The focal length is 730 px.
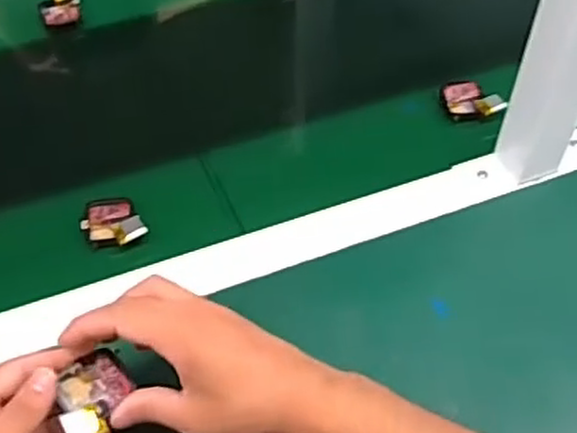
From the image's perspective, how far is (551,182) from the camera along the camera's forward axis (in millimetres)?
592

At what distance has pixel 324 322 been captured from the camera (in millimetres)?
504

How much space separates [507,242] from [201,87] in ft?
2.665

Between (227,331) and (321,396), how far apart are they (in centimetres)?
6.3

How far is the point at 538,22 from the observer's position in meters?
0.505

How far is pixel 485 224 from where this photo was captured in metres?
0.558

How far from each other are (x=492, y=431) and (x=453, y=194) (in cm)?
19.2

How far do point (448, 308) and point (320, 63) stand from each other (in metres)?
0.578

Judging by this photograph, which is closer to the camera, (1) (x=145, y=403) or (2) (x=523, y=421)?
(1) (x=145, y=403)

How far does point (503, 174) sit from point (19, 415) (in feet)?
1.313

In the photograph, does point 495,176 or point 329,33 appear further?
point 329,33

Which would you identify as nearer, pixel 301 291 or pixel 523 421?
pixel 523 421

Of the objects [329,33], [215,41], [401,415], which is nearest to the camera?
[401,415]

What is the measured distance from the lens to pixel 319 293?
0.520 m

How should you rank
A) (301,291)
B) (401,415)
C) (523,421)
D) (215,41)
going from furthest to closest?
(215,41) > (301,291) > (523,421) > (401,415)

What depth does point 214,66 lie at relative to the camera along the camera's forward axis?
1240 millimetres

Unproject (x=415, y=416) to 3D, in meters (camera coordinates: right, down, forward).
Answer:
(0.070, 0.110, 0.394)

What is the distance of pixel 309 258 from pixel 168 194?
0.415 ft

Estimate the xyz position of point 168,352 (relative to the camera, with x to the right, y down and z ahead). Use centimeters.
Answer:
(-6.5, 7.4, 39.4)

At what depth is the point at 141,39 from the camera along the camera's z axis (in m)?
1.199

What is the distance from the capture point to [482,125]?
2.065 feet

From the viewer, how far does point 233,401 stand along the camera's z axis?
0.390 m

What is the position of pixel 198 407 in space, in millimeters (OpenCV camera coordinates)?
(-49, 104, 396)
